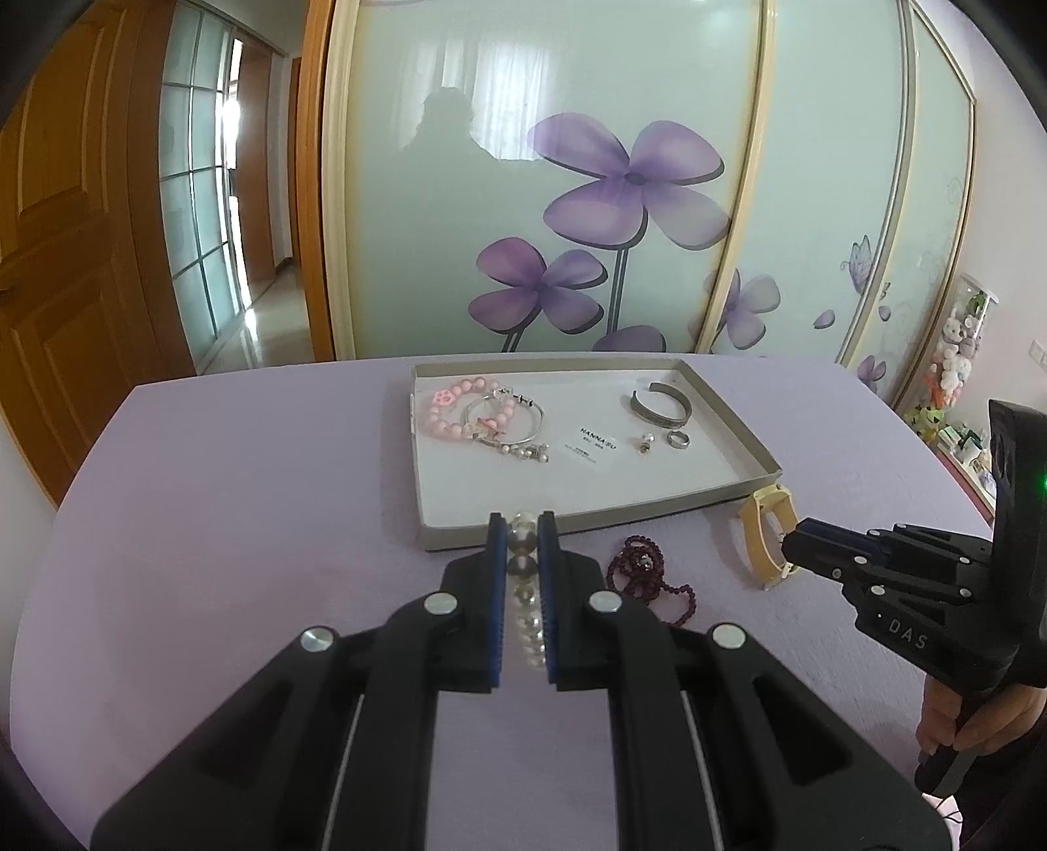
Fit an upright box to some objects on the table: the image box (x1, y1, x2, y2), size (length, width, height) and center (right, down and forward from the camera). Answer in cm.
1. white tray: [411, 354, 781, 550], [30.8, 20.3, 2.7], [6.4, 0.2, 34.1] cm

